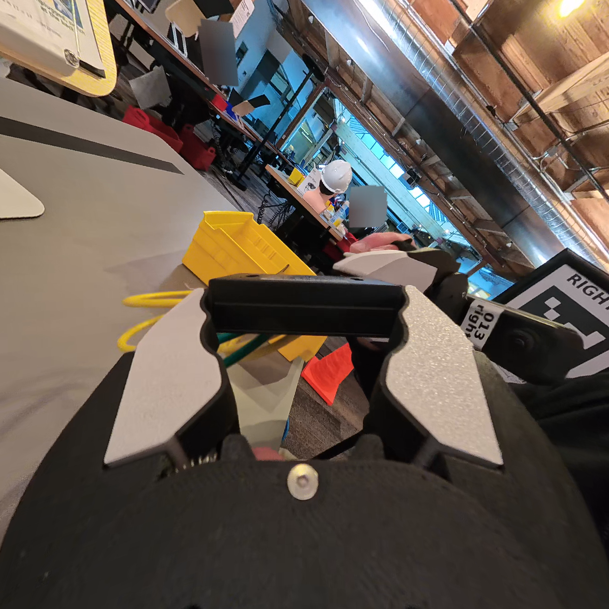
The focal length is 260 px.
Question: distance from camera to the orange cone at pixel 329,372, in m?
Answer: 1.720 metres.

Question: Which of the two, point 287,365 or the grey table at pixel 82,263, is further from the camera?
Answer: Point 287,365.

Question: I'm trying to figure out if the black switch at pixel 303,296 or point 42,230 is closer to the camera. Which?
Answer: The black switch at pixel 303,296.

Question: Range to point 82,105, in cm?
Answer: 214.1 centimetres.

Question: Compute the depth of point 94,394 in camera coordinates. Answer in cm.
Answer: 7.0 centimetres.

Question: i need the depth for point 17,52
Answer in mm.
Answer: 216 millimetres.

